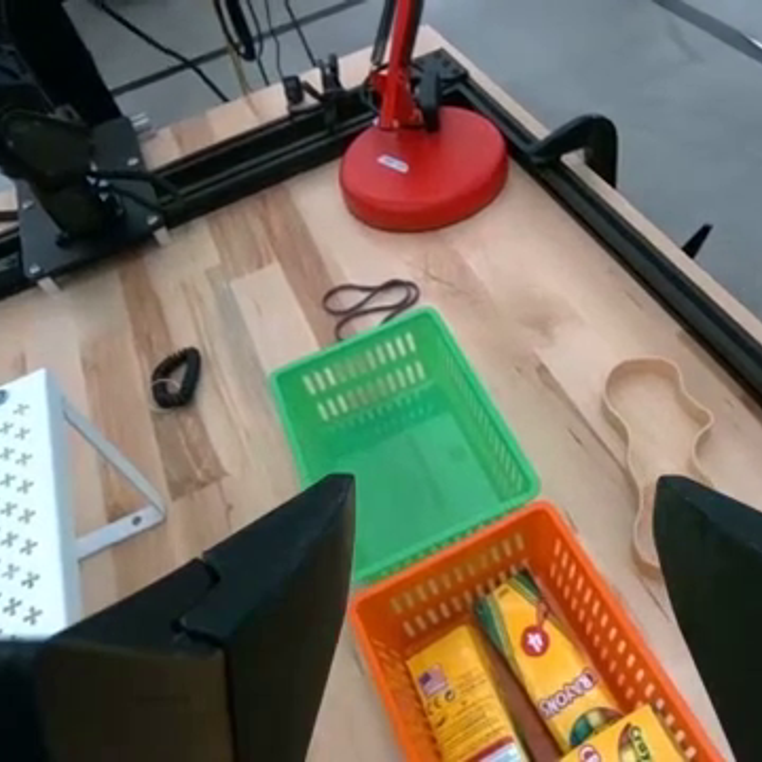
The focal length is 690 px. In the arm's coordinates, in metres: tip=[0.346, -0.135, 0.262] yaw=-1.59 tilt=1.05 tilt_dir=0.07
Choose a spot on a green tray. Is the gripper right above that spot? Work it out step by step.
Green tray: pixel (409, 434)
Spot straight below the gripper: below the image
Gap right in the image ≈ -0.073 m
Gap up in the image ≈ 0.206 m
Image right, in the arm's axes = (cos(yaw), sin(yaw)) = (cos(-1.59), sin(-1.59)) = (-0.019, -1.000)
Image up, in the arm's axes = (-sin(yaw), cos(yaw)) = (1.000, -0.019)
Move = gap right × image right + gap up × image up = -0.073 × (-0.019, -1.000) + 0.206 × (1.000, -0.019) = (0.207, 0.069) m
Target = tip + move = (0.346, -0.135) + (0.207, 0.069) = (0.553, -0.066) m
Distance to move = √(0.207² + 0.069²) = 0.218 m
Lined up (within 0.02 m)? 0.218 ≥ 0.02, so no
